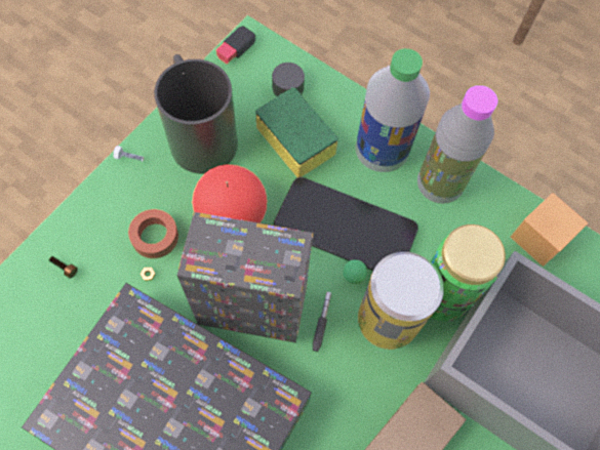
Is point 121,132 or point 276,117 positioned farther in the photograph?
point 121,132

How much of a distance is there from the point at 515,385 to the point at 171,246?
0.393m

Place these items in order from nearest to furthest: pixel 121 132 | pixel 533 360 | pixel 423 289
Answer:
pixel 423 289 < pixel 533 360 < pixel 121 132

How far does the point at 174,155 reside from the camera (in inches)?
30.32

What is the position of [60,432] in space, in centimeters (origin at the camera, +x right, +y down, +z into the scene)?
(-21.9, 18.9, 61.1)

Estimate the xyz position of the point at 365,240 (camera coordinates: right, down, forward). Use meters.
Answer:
(0.073, 0.017, 0.749)

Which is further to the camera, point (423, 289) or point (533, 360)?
point (533, 360)

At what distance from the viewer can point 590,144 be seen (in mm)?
1643

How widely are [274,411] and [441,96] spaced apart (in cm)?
123.0

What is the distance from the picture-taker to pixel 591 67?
1734 mm

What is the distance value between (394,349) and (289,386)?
131 mm

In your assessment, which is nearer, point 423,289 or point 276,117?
point 423,289

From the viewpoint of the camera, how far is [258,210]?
71.0cm

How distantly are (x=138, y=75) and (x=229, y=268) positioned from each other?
1.238 m

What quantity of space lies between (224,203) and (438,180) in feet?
0.770

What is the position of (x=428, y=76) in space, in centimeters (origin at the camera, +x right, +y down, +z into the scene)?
(32.5, -37.7, 170.8)

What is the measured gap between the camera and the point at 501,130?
1.651 meters

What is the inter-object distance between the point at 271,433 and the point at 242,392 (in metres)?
0.046

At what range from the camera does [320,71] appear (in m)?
0.847

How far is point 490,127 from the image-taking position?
0.661 metres

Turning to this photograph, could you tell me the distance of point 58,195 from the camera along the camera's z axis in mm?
1549

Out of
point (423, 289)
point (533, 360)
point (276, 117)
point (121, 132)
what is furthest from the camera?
point (121, 132)

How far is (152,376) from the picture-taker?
24.93 inches
